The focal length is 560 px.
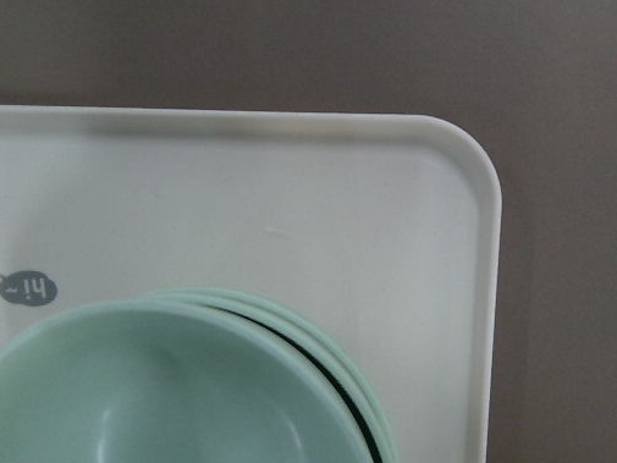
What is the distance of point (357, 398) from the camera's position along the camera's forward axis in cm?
22.9

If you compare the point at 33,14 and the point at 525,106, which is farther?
the point at 33,14

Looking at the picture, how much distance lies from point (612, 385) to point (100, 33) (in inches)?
10.32

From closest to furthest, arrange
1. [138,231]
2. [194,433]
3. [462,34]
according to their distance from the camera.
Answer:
[194,433], [462,34], [138,231]

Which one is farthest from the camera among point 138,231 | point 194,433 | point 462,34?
point 138,231

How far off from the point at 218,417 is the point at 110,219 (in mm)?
102

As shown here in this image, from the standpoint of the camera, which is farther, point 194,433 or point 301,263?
point 301,263

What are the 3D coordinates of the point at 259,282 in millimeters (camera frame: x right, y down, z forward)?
(-21, 22, 242)

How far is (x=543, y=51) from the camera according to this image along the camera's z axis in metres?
0.22

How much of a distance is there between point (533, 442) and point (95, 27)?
25.7 centimetres

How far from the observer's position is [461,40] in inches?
8.91

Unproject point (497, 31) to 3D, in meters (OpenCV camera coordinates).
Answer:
(0.076, -0.081, 0.224)

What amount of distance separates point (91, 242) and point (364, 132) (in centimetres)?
12.9

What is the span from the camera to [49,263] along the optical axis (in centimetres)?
25.7

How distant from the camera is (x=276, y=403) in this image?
200 mm

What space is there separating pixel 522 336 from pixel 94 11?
9.00 inches

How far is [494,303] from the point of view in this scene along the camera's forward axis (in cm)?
22.8

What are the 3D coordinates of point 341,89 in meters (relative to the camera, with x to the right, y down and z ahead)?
(0.014, -0.059, 0.235)

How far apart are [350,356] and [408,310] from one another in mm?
31

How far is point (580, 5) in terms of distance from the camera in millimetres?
219

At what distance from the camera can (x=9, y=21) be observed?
10.02 inches

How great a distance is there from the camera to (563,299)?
0.742ft

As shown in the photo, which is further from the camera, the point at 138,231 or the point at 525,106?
the point at 138,231
